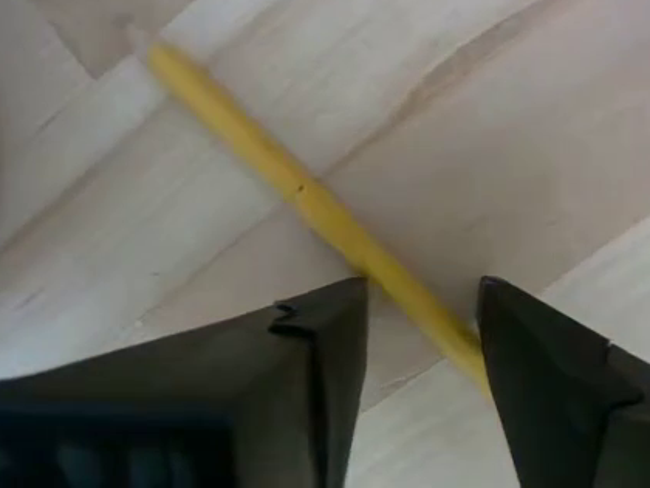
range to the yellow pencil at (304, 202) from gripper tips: 3.3cm.
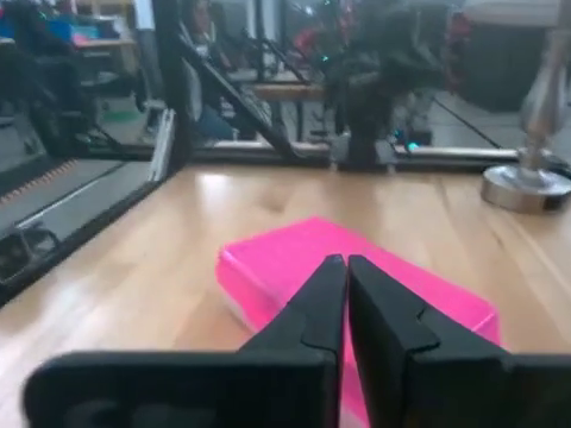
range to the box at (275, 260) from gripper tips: 22.0cm.
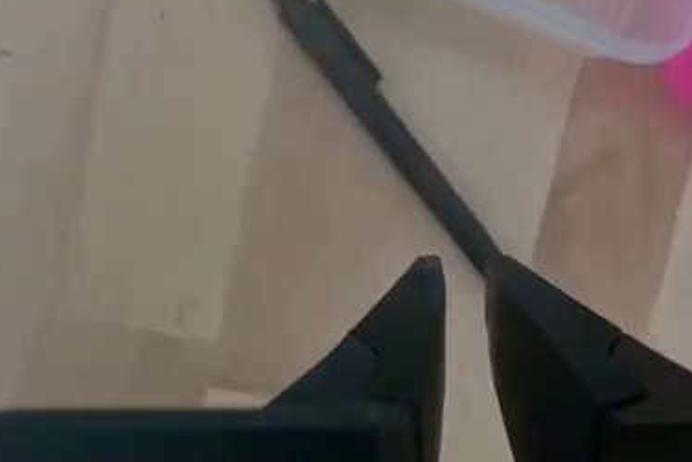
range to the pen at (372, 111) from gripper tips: 8.4cm.
